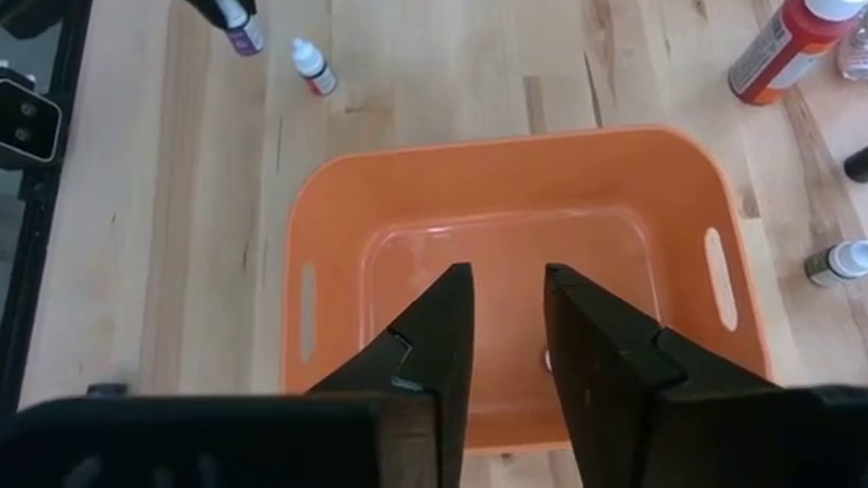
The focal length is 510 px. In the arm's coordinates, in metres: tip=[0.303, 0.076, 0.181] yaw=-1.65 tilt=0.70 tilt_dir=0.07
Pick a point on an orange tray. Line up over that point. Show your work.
Orange tray: pixel (605, 200)
Spot straight below the gripper: (529, 347)
Offset right in the picture ≈ 0.048 m
Offset up in the picture ≈ 0.083 m
Picture right, in the arm's axes = (cos(yaw), sin(yaw)) = (cos(-1.65), sin(-1.65)) = (-0.079, -0.997)
Picture up, in the arm's axes = (-sin(yaw), cos(yaw)) = (0.997, -0.079)
Move = offset right · picture right + offset up · picture up = 0.048 · (-0.079, -0.997) + 0.083 · (0.997, -0.079) = (0.079, -0.054) m
Goal = tip + move = (0.303, 0.076) + (0.079, -0.054) = (0.382, 0.022) m
Length of the move = √(0.079² + (-0.054)²) = 0.096 m
Lined up before the move (within 0.02 m)? 0.096 ≥ 0.02, so no
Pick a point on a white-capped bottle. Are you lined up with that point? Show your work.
White-capped bottle: pixel (310, 64)
Spot straight below the gripper: (529, 347)
Offset right in the picture ≈ -0.130 m
Offset up in the picture ≈ 0.170 m
Picture right, in the arm's axes = (cos(yaw), sin(yaw)) = (cos(-1.65), sin(-1.65)) = (-0.079, -0.997)
Picture up, in the arm's axes = (-sin(yaw), cos(yaw)) = (0.997, -0.079)
Move = offset right · picture right + offset up · picture up = -0.130 · (-0.079, -0.997) + 0.170 · (0.997, -0.079) = (0.180, 0.116) m
Goal = tip + move = (0.303, 0.076) + (0.180, 0.116) = (0.483, 0.192) m
Length of the move = √(0.180² + 0.116²) = 0.214 m
Lined up (within 0.02 m)? 0.214 ≥ 0.02, so no
